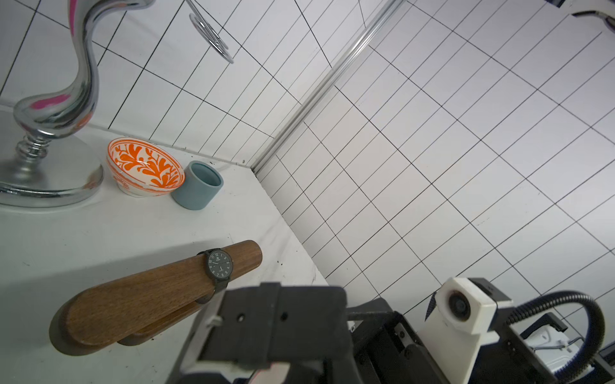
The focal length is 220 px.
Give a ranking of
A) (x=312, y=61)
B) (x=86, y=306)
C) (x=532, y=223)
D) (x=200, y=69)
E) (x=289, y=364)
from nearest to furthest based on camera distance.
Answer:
(x=289, y=364) → (x=86, y=306) → (x=200, y=69) → (x=532, y=223) → (x=312, y=61)

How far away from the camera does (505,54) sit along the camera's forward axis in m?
0.60

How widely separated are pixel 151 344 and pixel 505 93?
0.91m

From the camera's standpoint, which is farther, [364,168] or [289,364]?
[364,168]

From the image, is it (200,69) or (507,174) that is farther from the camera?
(507,174)

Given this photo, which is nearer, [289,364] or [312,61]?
[289,364]

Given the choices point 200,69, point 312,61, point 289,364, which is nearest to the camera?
point 289,364

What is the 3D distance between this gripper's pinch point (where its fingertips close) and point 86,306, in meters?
0.21

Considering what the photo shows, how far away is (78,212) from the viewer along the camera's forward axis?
0.30 metres

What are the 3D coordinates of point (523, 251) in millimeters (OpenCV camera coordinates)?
(540, 144, 566)

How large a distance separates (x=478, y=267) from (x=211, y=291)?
26.25 inches

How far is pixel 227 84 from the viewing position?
1.850 feet

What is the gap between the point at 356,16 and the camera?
0.68 meters

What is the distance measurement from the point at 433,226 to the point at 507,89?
410mm

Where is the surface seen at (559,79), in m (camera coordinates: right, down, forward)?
(0.625, -0.277, 0.558)

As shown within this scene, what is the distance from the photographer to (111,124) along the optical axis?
458 mm

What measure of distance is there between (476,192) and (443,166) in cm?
11.0

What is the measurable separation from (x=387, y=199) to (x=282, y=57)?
510 mm

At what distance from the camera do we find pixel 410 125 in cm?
69.0

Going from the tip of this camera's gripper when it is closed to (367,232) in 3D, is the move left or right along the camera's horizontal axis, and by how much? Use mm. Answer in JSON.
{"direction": "right", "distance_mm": 166}

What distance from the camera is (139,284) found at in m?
0.22

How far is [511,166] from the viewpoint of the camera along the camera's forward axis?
58.6 centimetres

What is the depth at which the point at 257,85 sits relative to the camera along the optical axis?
62.4cm

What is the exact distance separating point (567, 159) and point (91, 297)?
915 millimetres

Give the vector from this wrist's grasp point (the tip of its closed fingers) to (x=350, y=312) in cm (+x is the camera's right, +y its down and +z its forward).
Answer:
(2.6, 4.0, 8.0)

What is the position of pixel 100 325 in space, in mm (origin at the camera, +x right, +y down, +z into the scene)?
(-183, 104, 181)

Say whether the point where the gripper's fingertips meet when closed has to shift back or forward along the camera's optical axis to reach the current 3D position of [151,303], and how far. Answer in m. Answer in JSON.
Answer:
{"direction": "forward", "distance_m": 0.123}
